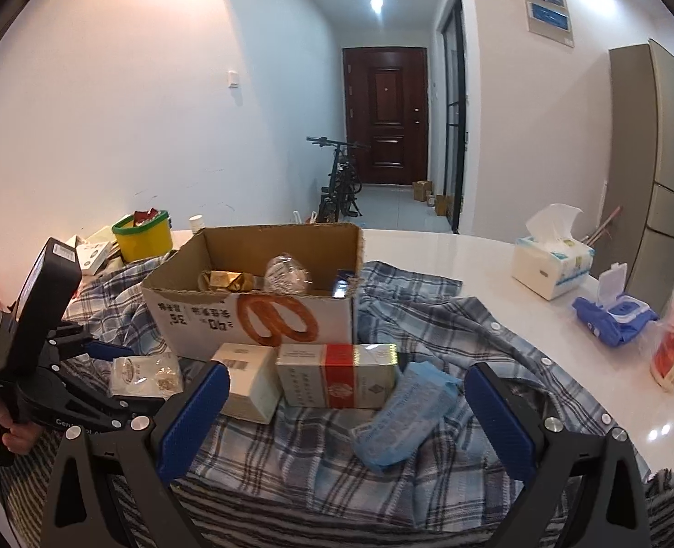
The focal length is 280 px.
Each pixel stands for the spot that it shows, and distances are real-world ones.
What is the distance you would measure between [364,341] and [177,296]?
0.180 m

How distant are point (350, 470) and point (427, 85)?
14.094 ft

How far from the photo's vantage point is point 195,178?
1029mm

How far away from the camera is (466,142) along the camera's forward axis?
2.084m

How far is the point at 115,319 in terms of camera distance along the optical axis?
11.86 inches

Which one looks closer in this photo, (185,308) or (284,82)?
(185,308)

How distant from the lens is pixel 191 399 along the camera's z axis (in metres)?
0.077

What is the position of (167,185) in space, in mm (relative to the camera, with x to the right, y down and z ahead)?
(-635, -336, 878)

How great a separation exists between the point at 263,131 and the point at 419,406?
5.732 ft

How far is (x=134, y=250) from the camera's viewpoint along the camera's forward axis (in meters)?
0.472

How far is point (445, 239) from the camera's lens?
20.22 inches

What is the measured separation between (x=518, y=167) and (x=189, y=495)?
5.719ft

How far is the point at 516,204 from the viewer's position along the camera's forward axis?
4.432 feet

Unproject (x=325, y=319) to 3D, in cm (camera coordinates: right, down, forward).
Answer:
(-0.8, 3.3, 20.2)

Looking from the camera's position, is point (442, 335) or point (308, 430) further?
point (442, 335)

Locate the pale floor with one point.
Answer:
(386, 205)

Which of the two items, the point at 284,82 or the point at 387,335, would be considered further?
the point at 284,82

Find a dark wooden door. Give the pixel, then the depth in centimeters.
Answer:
(385, 113), 353.8 centimeters

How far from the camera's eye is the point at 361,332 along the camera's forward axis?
0.283 m

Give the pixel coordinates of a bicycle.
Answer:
(339, 182)
